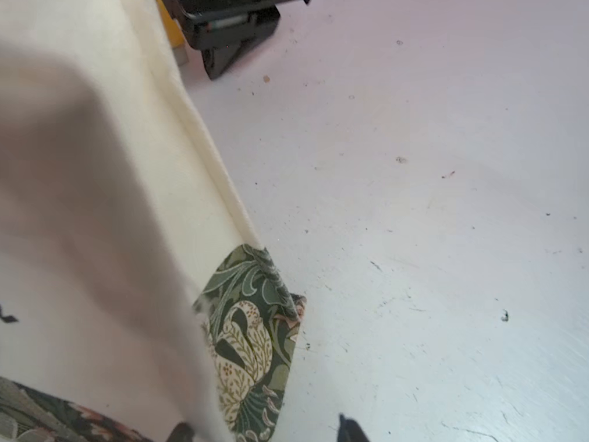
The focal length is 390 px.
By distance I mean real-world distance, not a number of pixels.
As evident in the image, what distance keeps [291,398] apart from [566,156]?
0.849 feet

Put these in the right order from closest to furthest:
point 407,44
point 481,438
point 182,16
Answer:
point 481,438 → point 182,16 → point 407,44

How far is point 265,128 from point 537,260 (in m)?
0.211

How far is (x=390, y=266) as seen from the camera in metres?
0.266

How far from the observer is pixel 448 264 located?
10.52 inches

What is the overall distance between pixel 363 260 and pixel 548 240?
0.124 metres

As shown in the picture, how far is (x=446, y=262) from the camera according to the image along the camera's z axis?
0.879 feet

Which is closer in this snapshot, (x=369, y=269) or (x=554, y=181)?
(x=369, y=269)

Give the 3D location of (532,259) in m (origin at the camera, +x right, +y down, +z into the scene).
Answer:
(0.154, 0.024, 0.269)

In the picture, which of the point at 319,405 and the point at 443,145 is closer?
the point at 319,405

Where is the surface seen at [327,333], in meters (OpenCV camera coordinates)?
(0.019, 0.066, 0.245)

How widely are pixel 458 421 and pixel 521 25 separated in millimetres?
327

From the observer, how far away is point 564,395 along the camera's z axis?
0.764ft

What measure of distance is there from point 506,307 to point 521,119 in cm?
15.0

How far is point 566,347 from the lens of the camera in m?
0.245

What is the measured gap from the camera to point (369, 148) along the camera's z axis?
310 mm

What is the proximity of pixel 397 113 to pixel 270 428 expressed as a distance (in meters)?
0.240

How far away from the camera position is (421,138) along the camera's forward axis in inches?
12.37

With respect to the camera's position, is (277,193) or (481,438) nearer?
(481,438)

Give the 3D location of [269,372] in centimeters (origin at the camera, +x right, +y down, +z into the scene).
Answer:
(-1.5, 8.0, 21.9)

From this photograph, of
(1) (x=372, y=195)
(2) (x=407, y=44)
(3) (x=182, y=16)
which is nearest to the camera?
(3) (x=182, y=16)

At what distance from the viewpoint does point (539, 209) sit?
287mm

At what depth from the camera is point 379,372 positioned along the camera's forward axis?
23.5cm
